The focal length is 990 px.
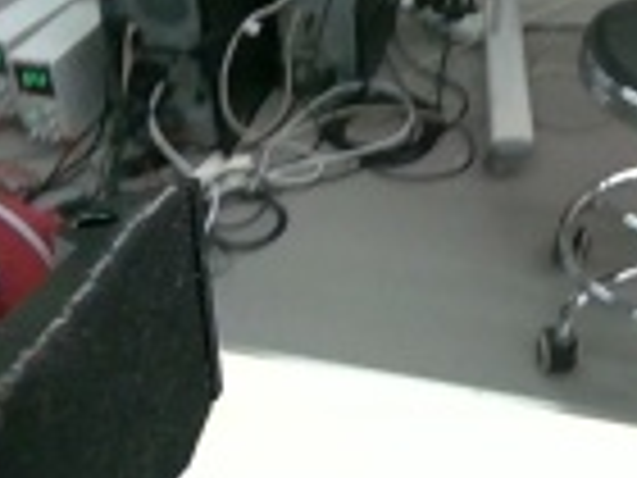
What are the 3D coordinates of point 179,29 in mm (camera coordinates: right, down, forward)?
(-201, -315, 1534)

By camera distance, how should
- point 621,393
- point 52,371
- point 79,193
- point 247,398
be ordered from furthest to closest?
point 79,193, point 621,393, point 247,398, point 52,371

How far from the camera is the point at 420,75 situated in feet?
5.971

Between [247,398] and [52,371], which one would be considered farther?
[247,398]

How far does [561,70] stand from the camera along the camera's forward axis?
1.810 m

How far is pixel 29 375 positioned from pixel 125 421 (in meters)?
0.016

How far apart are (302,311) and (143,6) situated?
532 mm

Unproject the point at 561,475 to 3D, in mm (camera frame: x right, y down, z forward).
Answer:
(87, 85, 348)

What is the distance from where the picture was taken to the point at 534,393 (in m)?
1.194

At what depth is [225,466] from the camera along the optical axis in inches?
14.34

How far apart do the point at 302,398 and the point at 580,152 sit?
1294 millimetres

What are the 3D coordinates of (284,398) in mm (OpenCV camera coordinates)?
(-11, 62, 400)

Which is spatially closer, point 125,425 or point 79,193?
point 125,425

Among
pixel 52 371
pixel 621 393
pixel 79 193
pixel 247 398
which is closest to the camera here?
pixel 52 371

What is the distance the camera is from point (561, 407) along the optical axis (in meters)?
1.166

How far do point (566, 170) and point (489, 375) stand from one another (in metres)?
0.471

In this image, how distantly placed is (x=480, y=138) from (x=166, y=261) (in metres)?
1.592

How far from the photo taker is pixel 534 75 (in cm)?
180.5

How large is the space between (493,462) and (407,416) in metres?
0.042

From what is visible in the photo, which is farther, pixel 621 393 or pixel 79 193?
pixel 79 193

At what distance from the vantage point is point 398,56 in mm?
1875

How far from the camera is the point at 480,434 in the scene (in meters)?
0.372

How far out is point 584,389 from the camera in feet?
3.878
